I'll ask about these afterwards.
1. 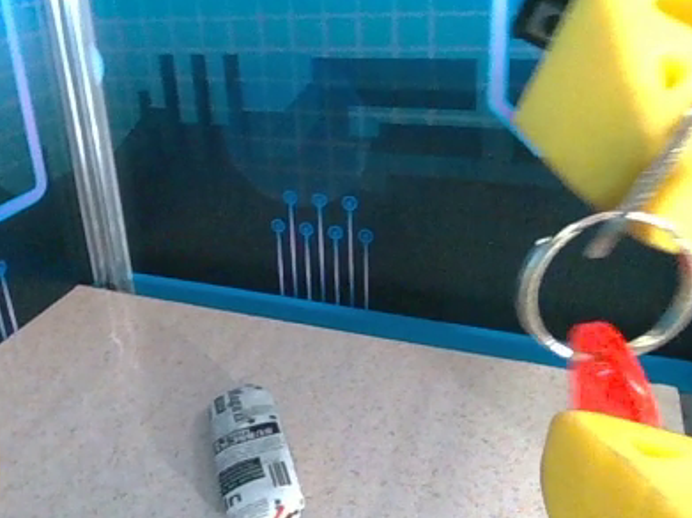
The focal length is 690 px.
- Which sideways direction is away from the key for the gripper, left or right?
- Left
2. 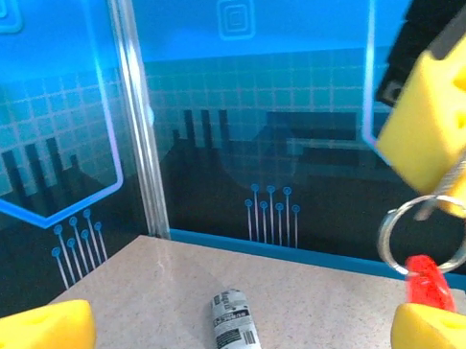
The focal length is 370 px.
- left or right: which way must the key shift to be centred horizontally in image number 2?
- Left
